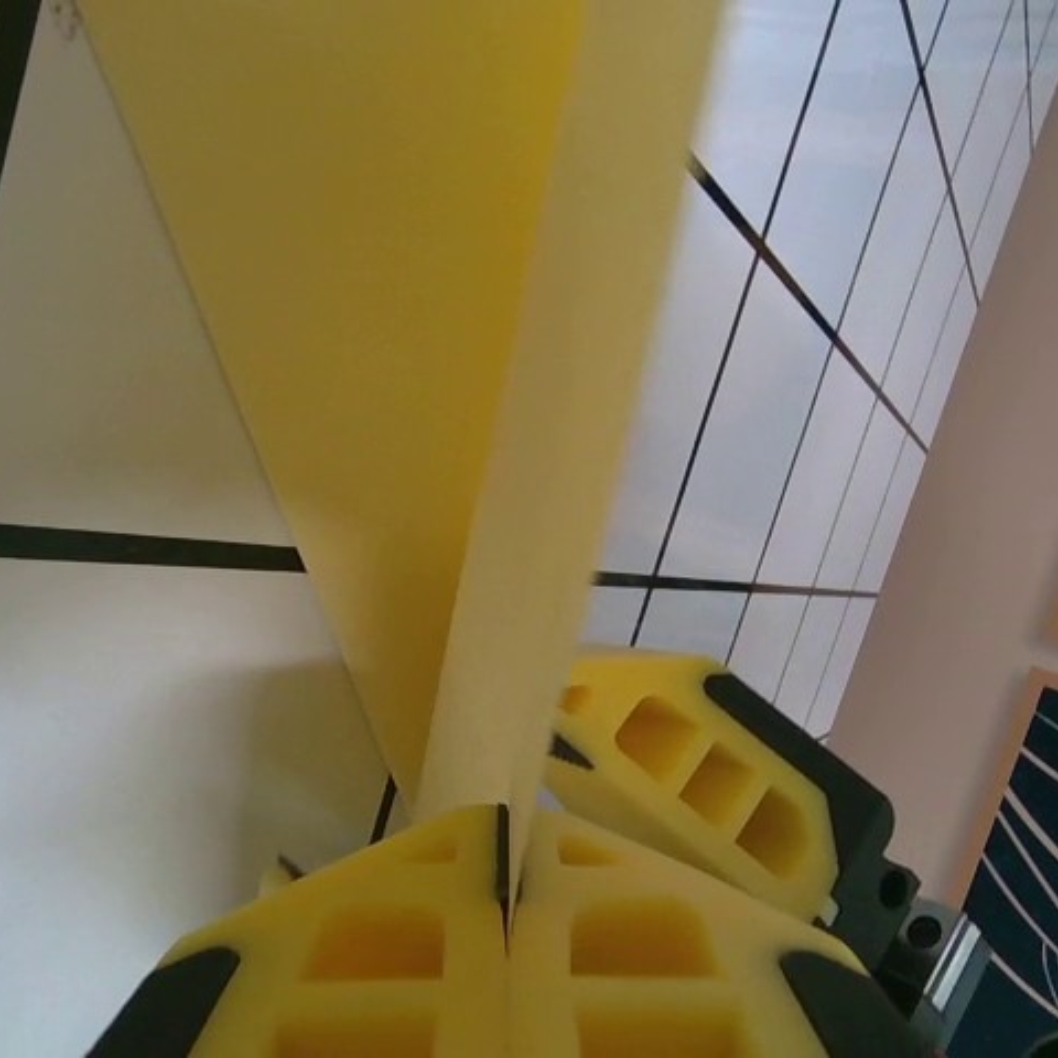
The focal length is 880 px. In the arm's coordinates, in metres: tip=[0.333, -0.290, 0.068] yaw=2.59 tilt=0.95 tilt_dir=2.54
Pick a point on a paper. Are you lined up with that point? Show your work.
Paper: at (435, 331)
Going straight down, the gripper lands at: (176, 663)
Error right in the picture: about 0.057 m
Error up in the picture: about 0.036 m
Picture right, in the arm's axes = (cos(yaw), sin(yaw)) = (cos(2.59), sin(2.59)) = (-0.852, 0.524)
Picture up, in the arm's axes = (-sin(yaw), cos(yaw)) = (-0.524, -0.852)
Move = error right * picture right + error up * picture up = 0.057 * (-0.852, 0.524) + 0.036 * (-0.524, -0.852) = (-0.067, -0.001) m
New position = tip + move = (0.333, -0.290) + (-0.067, -0.001) = (0.266, -0.291) m
Length of the move = sqrt((-0.067)^2 + (-0.001)^2) = 0.067 m
Lined up (within 0.02 m)? 0.067 >= 0.02, so no
